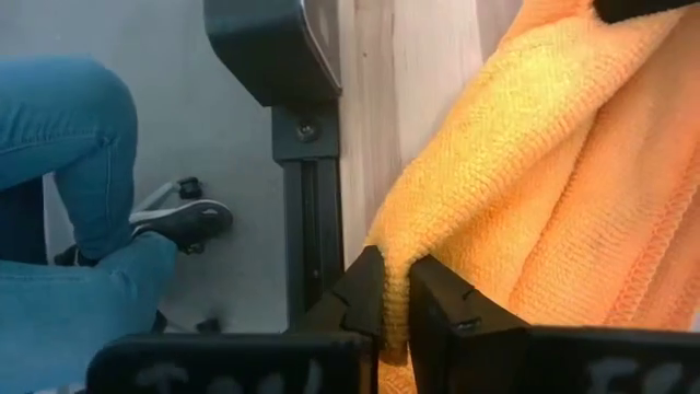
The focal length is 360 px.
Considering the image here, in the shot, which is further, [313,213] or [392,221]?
[313,213]

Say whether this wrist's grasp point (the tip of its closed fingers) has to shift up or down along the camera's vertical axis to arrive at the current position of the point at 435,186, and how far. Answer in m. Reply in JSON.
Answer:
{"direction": "up", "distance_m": 0.022}

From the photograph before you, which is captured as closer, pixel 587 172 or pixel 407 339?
pixel 407 339

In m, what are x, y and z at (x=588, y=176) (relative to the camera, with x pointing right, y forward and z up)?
(0.078, 0.116, 0.007)

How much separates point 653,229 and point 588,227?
19 mm

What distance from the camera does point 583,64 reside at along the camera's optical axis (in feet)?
0.34

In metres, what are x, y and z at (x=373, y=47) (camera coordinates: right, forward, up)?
(0.008, 0.122, 0.052)

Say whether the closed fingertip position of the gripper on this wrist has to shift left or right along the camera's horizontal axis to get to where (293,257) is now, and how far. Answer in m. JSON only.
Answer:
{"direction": "left", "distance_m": 0.030}

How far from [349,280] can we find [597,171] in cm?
9.2

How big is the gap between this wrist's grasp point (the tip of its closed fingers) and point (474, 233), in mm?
30

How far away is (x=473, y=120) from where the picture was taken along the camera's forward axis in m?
0.11

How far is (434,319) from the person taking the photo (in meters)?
0.07

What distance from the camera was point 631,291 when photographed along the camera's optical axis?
4.38 inches

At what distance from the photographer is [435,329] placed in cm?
7.4

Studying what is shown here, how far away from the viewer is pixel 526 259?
0.12 meters

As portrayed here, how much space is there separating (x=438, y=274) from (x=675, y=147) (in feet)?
0.31

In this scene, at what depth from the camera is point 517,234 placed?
0.366 ft

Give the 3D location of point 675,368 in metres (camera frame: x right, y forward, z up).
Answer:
(0.032, 0.035, -0.017)

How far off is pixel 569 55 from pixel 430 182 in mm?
58

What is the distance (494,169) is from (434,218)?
0.073 ft

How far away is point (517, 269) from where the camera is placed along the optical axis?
0.367ft

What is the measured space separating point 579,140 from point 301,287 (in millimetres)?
104

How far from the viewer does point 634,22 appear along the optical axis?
0.351 ft

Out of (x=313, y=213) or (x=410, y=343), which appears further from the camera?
(x=313, y=213)

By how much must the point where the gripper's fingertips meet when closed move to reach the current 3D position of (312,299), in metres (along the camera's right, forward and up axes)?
(-0.024, 0.013, -0.016)
